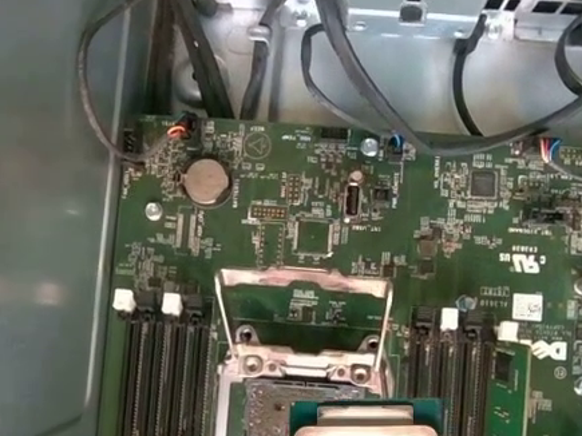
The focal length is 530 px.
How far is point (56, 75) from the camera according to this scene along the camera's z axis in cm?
20.0

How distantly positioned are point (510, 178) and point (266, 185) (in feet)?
0.357

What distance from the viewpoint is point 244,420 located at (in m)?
0.225

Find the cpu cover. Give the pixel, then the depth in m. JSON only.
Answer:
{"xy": [303, 364], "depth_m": 0.220}

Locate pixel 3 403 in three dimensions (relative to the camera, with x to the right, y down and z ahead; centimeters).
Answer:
(-9.3, 6.0, 17.5)

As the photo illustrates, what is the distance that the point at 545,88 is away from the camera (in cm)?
24.8

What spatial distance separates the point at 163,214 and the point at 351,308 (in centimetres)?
9.4

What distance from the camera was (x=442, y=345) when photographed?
218 millimetres

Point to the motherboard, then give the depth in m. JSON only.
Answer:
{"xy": [472, 240], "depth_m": 0.229}

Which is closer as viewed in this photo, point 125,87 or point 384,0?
point 384,0

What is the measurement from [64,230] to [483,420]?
185mm

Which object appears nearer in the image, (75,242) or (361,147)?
(75,242)

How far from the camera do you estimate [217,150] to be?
246 mm

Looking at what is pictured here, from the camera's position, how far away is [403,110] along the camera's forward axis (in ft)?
0.826

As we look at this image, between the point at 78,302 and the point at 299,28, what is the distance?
0.530ft

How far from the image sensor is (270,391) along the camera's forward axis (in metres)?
0.225

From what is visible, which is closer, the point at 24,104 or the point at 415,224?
the point at 24,104

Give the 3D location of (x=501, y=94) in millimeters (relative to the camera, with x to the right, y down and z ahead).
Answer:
(100, -59, 249)

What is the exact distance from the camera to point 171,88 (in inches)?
10.58
